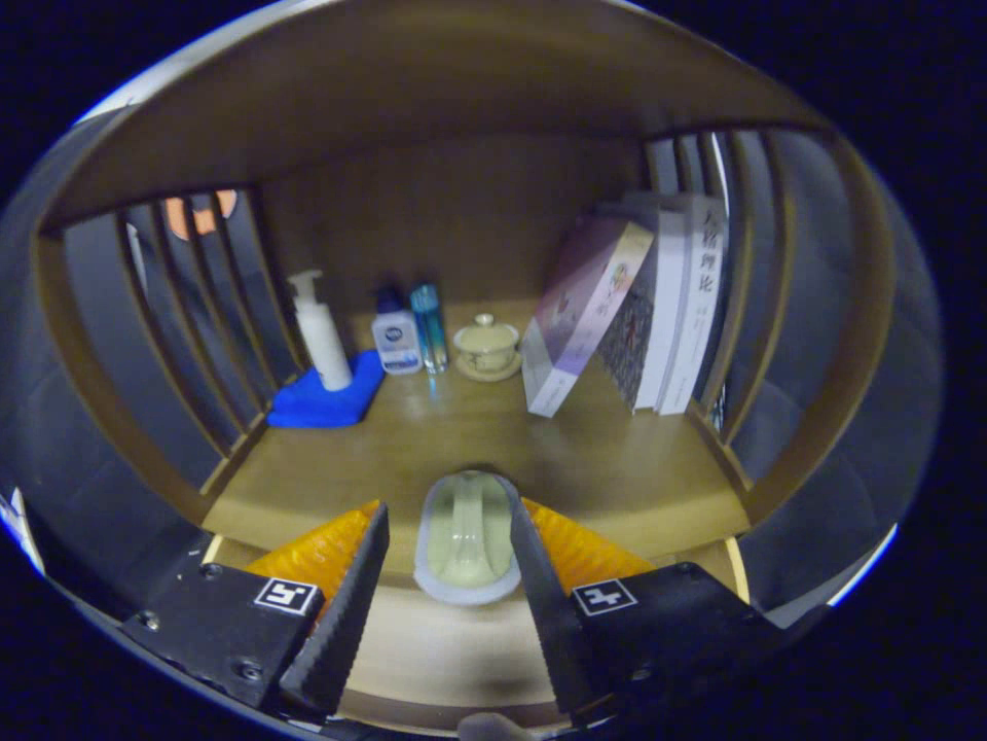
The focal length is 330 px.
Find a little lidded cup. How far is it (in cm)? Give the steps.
Position in the image: (487, 345)
Opposite edges: (455, 350), (516, 347)
Apparent span = sqrt((516 - 455)**2 + (350 - 347)**2) = 61 px
Real span ~ 7.5 cm
Depth = focal length * real span / apparent span = 330 * 7.5 / 61 = 40.6 cm
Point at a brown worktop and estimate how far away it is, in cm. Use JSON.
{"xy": [465, 431], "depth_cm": 35.0}
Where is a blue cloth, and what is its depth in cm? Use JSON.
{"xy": [326, 403], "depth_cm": 38.6}
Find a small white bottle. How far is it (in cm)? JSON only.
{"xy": [396, 341], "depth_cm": 43.8}
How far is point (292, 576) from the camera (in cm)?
7.5
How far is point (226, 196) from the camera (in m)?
0.29
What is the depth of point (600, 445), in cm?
30.0
